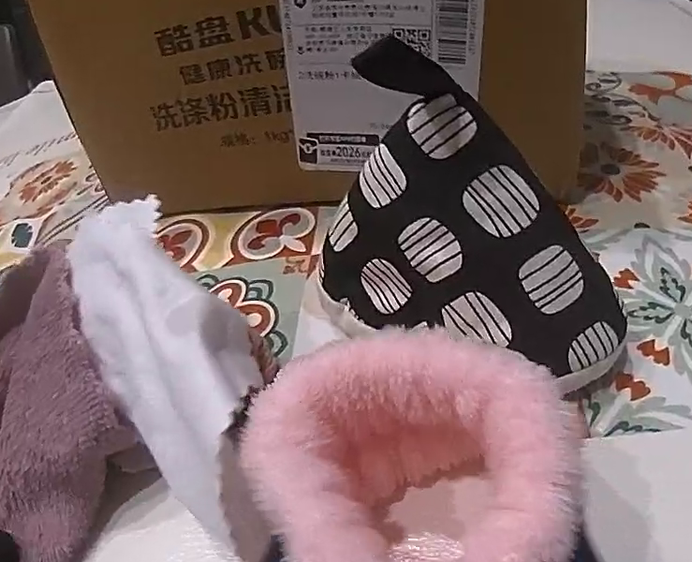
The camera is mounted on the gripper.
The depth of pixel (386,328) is seventeen centimetres.
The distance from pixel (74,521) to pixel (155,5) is nineteen centimetres.
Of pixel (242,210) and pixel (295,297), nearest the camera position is pixel (295,297).
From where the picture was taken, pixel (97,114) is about twenty-four centimetres away.
